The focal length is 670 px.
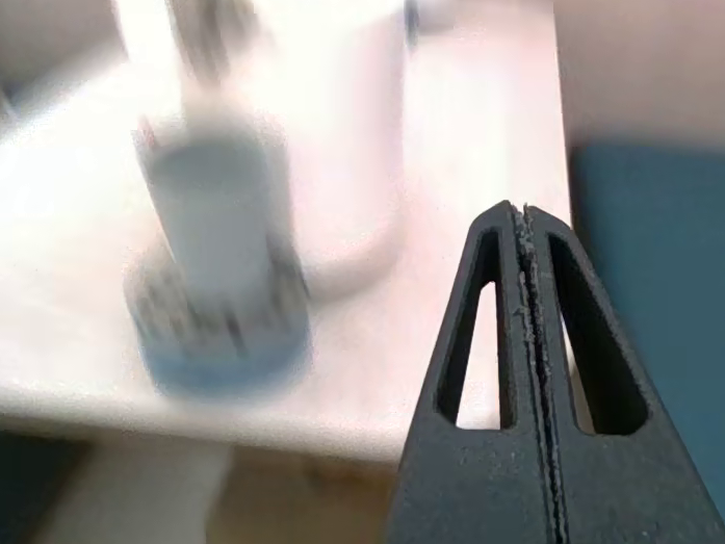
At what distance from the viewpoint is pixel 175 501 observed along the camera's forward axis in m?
1.181

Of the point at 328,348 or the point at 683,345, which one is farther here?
the point at 683,345

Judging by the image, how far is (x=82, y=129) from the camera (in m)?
0.750

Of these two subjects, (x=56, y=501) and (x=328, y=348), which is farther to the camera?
(x=56, y=501)

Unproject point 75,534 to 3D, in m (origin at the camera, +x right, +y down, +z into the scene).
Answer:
(-0.452, 0.419, 1.147)

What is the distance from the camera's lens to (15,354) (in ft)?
1.587

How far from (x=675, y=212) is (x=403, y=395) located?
83.0cm

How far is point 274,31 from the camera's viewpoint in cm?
41.5

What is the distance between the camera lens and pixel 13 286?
53.9 centimetres

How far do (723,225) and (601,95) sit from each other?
44.9 cm

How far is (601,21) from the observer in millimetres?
1258

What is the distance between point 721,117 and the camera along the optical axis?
1.295m

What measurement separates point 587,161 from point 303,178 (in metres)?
0.889

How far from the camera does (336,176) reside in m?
0.483

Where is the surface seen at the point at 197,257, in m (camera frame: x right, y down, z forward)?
(-0.102, -0.009, 0.440)

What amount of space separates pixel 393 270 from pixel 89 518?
88.3 centimetres

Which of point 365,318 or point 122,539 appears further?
point 122,539

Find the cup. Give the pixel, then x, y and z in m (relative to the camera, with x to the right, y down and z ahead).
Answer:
(213, 202), at (-0.087, -0.042, 0.415)
